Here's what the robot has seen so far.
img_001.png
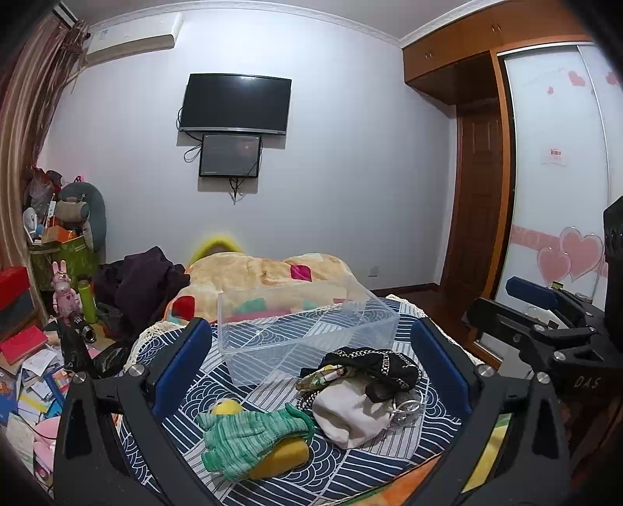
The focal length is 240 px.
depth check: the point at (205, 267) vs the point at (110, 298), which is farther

It would be the point at (205, 267).

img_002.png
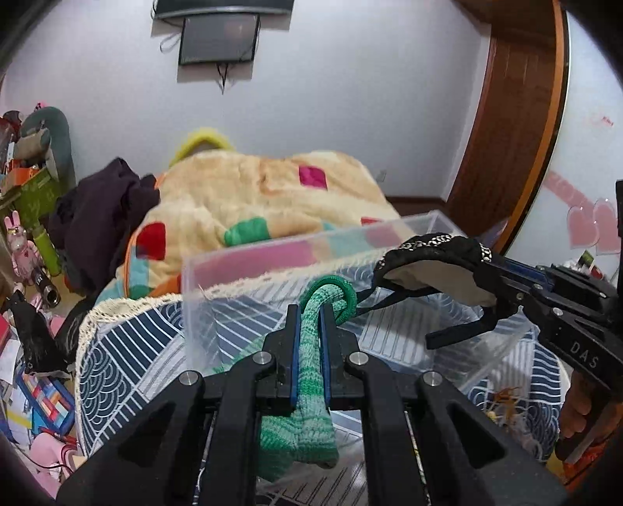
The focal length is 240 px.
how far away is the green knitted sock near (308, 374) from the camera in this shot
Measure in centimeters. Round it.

8 centimeters, roughly.

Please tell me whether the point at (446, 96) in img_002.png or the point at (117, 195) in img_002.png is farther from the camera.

The point at (446, 96) in img_002.png, it's more distant.

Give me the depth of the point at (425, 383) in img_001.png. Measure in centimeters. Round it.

28 centimeters from the camera.

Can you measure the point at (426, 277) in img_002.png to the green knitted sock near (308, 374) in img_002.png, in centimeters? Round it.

They're about 12 centimeters apart.

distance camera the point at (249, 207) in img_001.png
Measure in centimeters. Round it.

161 centimeters.

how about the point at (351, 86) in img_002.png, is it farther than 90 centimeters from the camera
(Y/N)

Y

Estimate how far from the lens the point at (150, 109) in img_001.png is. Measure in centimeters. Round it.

Approximately 117 centimeters.

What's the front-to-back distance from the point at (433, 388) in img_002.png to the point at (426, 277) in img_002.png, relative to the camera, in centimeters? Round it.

Roughly 10 centimeters farther from the camera.

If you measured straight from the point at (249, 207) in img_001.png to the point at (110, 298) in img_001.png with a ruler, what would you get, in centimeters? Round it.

Roughly 113 centimeters in a straight line.

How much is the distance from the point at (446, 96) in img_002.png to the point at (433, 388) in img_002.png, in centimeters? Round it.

~221 centimeters

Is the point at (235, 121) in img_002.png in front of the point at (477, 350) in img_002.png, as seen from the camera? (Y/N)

N

